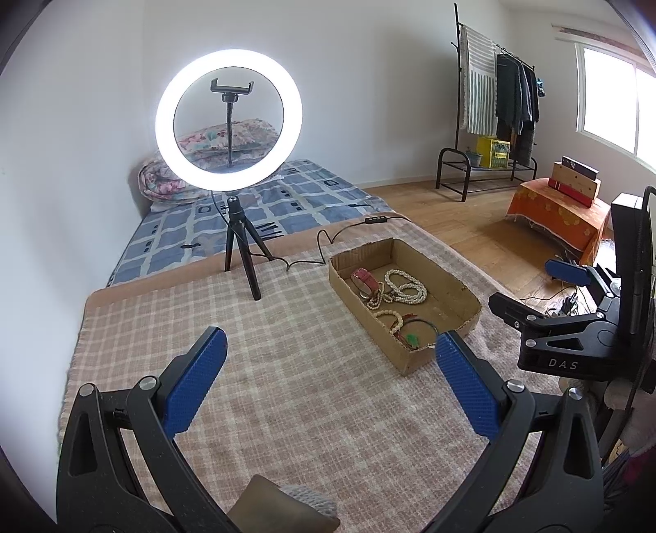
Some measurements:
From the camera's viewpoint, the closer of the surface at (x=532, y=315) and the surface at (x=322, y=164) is the surface at (x=532, y=315).
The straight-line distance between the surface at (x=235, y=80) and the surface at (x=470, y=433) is 638 millimetres.
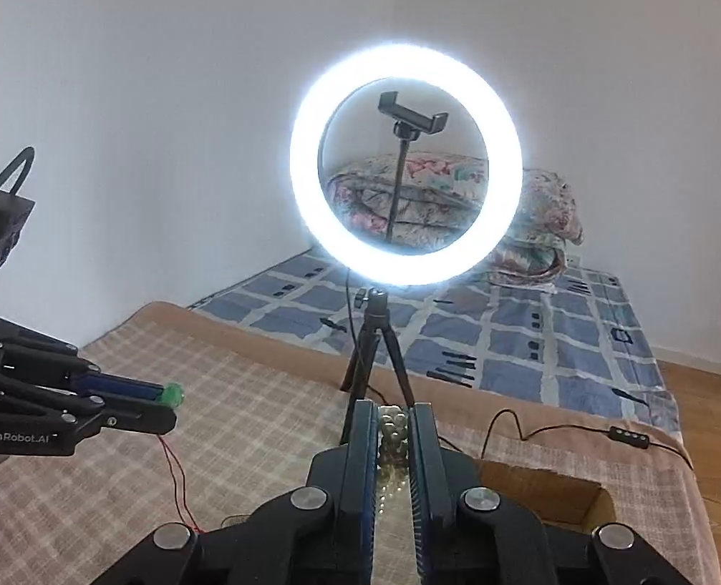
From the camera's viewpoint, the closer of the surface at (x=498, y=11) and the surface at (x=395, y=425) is the surface at (x=395, y=425).
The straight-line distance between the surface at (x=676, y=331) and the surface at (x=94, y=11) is 2031 millimetres.
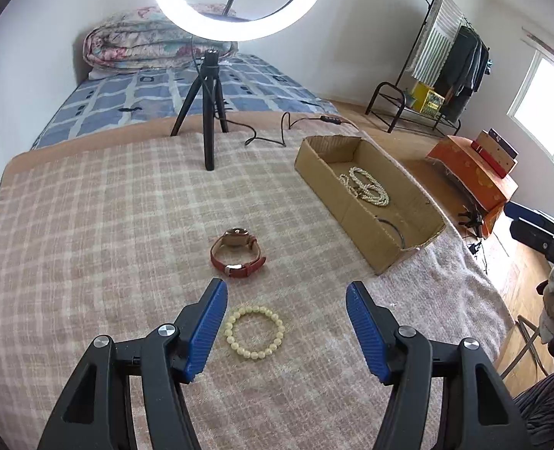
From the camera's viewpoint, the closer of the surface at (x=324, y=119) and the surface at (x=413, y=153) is the surface at (x=324, y=119).
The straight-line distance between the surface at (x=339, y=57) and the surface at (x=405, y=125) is 995 millimetres.
